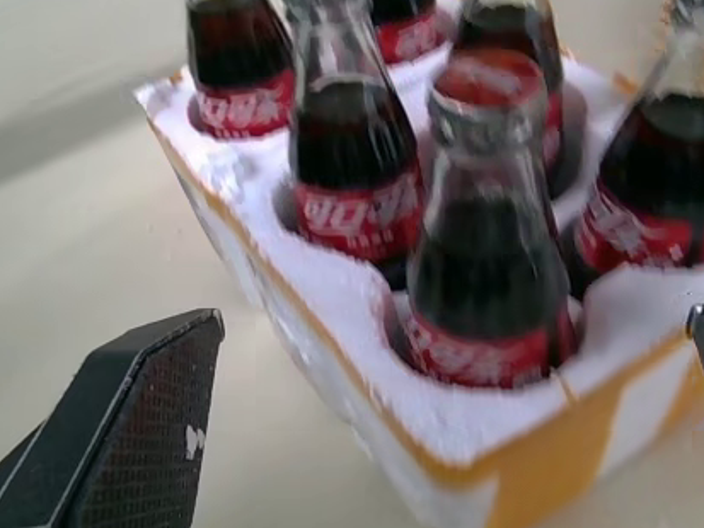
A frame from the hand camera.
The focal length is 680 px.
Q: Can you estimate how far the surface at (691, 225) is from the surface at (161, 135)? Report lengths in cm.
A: 23.3 cm
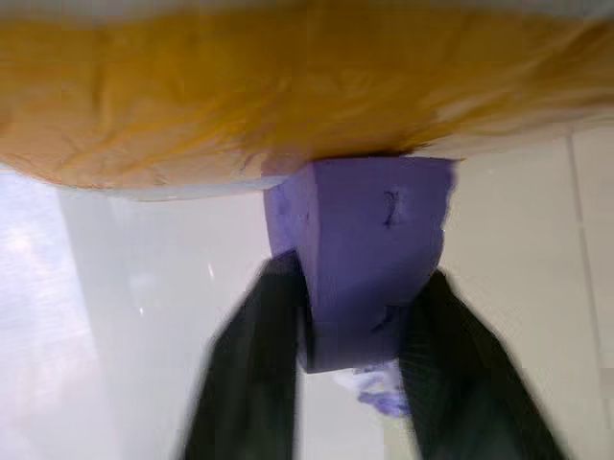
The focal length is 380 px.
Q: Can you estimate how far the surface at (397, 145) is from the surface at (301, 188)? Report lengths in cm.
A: 1.9 cm
